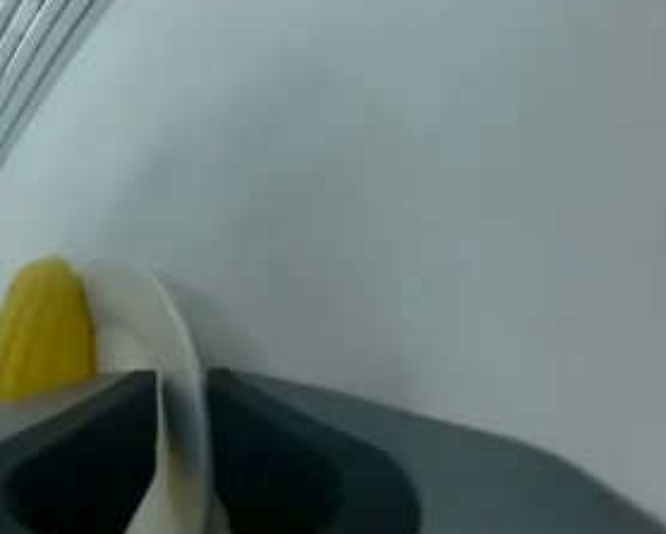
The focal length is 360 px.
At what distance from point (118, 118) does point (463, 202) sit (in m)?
0.206

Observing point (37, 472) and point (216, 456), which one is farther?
point (216, 456)

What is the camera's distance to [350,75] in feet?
0.383

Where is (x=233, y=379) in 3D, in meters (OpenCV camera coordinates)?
(-0.027, 0.033, 0.103)

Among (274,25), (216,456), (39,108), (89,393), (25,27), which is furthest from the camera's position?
(39,108)

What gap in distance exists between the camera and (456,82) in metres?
0.101

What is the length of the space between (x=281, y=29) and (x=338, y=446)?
0.491 ft

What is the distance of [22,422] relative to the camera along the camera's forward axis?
5.6cm

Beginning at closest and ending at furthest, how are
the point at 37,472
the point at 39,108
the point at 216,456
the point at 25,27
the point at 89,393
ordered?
the point at 37,472 → the point at 89,393 → the point at 216,456 → the point at 25,27 → the point at 39,108

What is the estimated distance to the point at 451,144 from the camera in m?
0.100

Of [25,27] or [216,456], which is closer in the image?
[216,456]

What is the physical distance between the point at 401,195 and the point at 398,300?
28 mm

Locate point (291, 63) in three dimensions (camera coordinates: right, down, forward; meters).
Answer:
(-0.012, -0.079, 0.129)

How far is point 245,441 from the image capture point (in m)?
0.093

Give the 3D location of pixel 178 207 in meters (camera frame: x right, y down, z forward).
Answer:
(-0.065, -0.025, 0.144)

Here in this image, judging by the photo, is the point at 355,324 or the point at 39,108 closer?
the point at 355,324

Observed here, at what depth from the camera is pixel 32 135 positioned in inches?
11.45

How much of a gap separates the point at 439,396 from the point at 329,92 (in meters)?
0.097

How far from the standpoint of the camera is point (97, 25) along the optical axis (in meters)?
0.265

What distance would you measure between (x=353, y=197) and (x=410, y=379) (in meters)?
0.051

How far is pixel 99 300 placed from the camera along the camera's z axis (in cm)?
12.8

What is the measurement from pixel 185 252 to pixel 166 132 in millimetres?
71

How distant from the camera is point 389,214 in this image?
0.104 m
